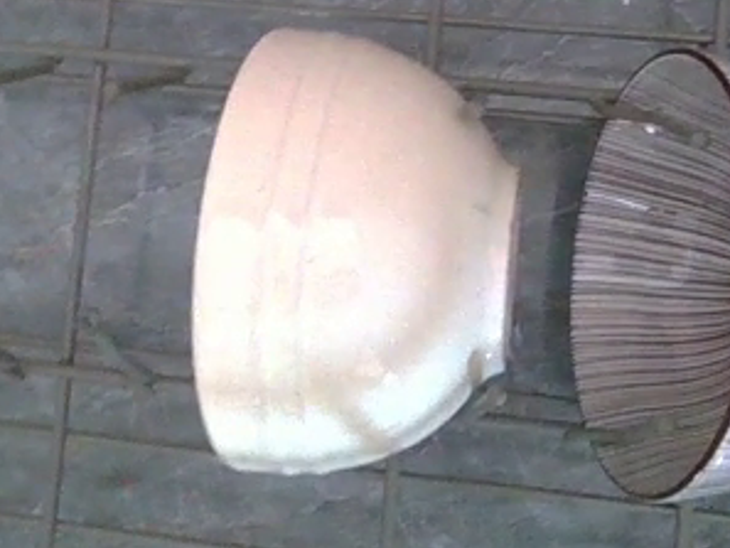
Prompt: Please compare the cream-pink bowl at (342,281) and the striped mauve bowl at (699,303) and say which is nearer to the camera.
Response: the cream-pink bowl

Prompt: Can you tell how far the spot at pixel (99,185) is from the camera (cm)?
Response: That's 34.7 cm.

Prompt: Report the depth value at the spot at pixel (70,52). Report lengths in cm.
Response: I'd estimate 30.2 cm.

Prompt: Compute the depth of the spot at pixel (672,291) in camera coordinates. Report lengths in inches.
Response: It's about 11.3 in away.

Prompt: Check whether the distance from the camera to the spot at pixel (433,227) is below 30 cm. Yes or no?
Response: yes

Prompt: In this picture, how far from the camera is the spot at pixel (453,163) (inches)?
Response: 8.5 in, roughly.

